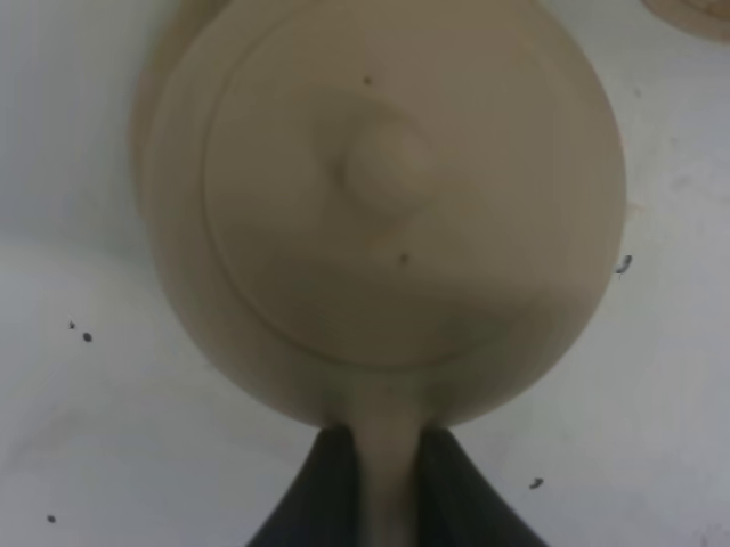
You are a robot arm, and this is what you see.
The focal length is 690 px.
Comparing how far point x=647, y=500 and point x=635, y=202 are from the camera, the nearer is point x=635, y=202.
Comparing point x=635, y=242 and point x=421, y=459, the smaller distance from the camera belongs to point x=421, y=459.
Between point x=691, y=505 and point x=454, y=474, the greater distance from the camera belongs to point x=691, y=505.
The camera is separated from point x=410, y=442 by 11.1 cm.
In the real scene, point x=691, y=505 and point x=647, y=500 are separated by 1.3 cm, point to point.
The distance separating point x=410, y=442 and point x=421, y=459 is roughly 0.5 cm.
A string stretched from point x=454, y=474 to point x=635, y=202 would measure 9.9 cm.
